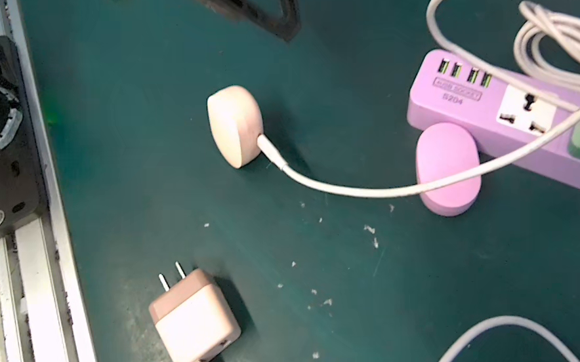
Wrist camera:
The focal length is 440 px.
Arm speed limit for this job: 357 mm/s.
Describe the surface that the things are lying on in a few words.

a dark green tabletop

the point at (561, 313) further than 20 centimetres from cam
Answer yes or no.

Yes.

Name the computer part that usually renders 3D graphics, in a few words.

the graphics processing unit (GPU)

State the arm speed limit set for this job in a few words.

357 mm/s

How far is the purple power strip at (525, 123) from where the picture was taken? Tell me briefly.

The estimated depth of the purple power strip at (525, 123) from the camera is 29.3 centimetres.

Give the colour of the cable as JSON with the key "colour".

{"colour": "white"}

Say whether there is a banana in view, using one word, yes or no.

No

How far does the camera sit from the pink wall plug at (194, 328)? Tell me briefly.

Along the camera's viewing axis, the pink wall plug at (194, 328) is 28.6 centimetres out.

